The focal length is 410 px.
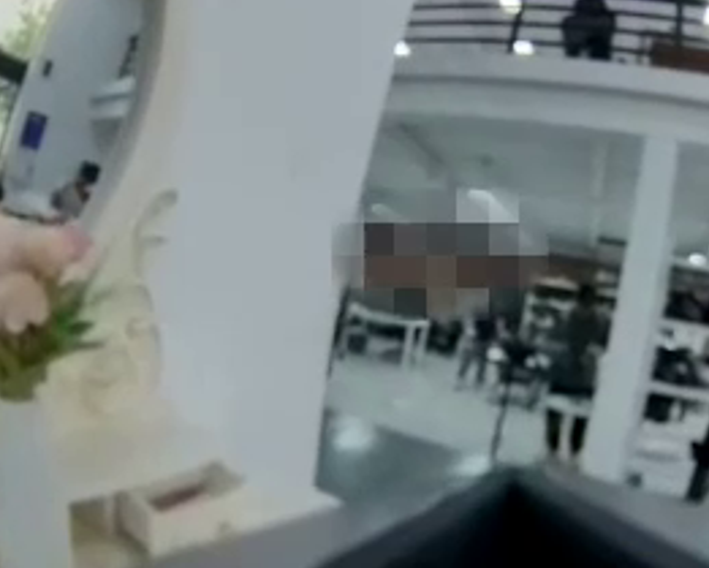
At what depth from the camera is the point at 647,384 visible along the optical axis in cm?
206.3

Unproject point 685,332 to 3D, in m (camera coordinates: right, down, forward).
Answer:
(2.151, 0.358, 2.100)

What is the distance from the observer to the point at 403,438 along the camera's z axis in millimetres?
2955

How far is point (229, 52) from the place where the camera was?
62.0 centimetres

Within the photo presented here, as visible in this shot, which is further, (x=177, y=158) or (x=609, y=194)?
(x=609, y=194)

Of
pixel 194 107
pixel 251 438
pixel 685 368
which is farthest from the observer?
pixel 685 368

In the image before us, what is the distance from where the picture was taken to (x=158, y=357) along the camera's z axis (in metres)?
0.600

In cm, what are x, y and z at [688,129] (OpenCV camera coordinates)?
(203.9, -102.0, 189.4)

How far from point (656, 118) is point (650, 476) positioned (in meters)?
2.633

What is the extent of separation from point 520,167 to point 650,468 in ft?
9.811

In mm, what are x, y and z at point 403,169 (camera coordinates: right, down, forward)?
(519, -1312, 4634)

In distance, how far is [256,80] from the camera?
0.682 meters

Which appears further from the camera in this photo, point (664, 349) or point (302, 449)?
point (664, 349)

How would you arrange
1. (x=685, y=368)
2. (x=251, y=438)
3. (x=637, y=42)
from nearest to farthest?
(x=251, y=438) < (x=685, y=368) < (x=637, y=42)

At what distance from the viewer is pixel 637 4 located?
97.19 inches

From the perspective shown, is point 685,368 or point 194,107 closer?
point 194,107

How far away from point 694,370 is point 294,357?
8.468 ft

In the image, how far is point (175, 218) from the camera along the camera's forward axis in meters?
0.628

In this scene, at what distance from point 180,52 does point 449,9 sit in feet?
11.616

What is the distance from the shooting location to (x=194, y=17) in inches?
21.65

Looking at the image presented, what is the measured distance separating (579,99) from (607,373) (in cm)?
186.0

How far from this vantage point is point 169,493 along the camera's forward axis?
47.3cm

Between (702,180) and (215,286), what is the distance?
3.495 meters
